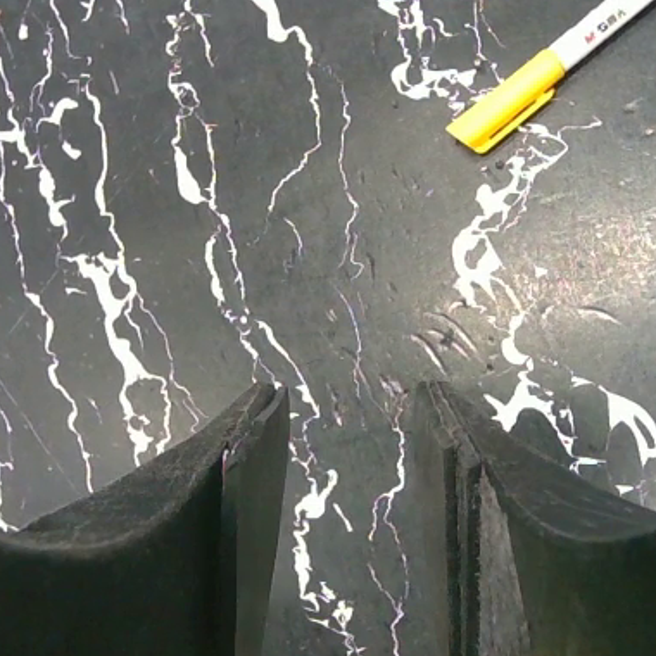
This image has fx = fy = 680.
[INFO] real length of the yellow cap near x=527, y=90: 0.04 m
